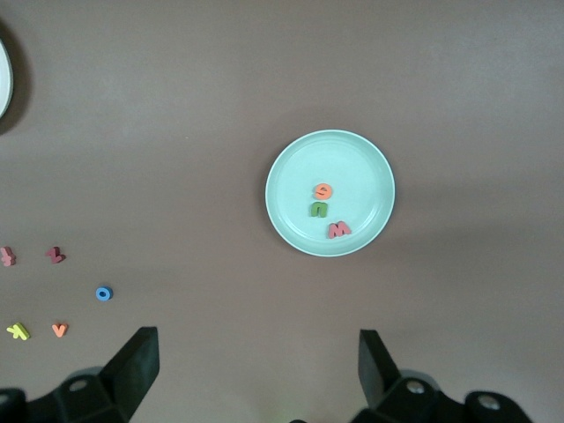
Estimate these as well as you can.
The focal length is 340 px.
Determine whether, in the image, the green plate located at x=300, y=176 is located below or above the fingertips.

Above

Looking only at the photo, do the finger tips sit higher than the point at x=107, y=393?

Yes

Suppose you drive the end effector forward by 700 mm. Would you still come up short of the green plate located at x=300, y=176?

No

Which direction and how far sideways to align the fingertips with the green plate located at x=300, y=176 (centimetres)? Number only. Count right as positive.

3.9

